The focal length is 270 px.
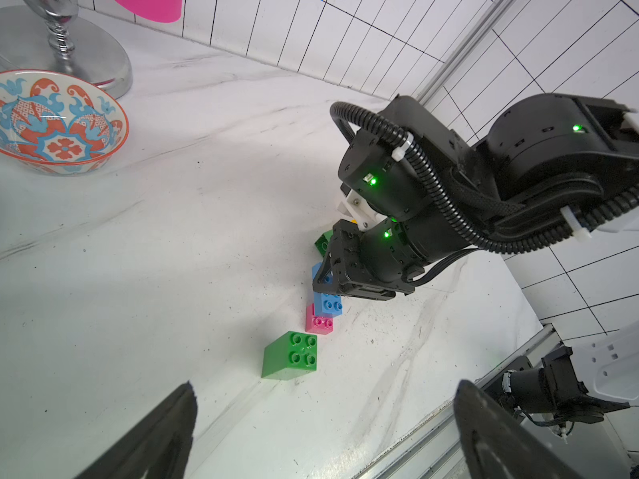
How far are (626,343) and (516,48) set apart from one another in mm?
690

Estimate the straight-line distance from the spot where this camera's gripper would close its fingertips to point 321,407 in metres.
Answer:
0.26

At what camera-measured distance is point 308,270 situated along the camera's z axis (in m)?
0.40

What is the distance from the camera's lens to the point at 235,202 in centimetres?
38.7

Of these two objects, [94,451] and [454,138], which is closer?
[454,138]

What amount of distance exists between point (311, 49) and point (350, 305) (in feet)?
1.85

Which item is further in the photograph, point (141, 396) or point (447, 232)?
point (141, 396)

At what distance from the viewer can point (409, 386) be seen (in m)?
0.39

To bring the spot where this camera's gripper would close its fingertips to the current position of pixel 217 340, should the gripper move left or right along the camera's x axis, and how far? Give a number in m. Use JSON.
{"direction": "left", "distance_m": 0.111}

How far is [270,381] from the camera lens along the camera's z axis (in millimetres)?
302

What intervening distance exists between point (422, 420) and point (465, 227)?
0.32 m

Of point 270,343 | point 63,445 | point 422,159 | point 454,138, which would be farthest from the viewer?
point 270,343

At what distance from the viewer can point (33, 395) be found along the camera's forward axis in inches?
8.29

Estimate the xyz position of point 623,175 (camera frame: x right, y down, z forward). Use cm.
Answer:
(16.4, -3.2, 14.8)

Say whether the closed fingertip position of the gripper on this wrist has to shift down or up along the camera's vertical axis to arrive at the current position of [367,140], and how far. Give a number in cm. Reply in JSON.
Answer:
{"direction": "up", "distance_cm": 11.4}

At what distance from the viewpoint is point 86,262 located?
0.27 meters

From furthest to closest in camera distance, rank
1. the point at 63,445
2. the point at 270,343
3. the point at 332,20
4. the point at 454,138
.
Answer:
the point at 332,20 > the point at 270,343 > the point at 63,445 > the point at 454,138

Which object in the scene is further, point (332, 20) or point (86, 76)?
point (332, 20)

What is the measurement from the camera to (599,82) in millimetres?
579

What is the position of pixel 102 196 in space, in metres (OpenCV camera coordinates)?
(-0.248, -0.046, 0.302)

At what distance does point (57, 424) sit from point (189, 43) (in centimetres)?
55.8

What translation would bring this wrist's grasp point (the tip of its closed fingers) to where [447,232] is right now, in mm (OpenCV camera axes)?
(96, -56, 104)

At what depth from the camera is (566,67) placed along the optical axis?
0.62m

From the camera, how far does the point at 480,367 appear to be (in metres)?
0.48

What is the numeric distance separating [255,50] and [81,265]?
0.53 meters

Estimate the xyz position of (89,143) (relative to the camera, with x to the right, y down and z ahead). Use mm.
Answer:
(-273, -107, 314)

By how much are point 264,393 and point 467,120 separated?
0.87 m
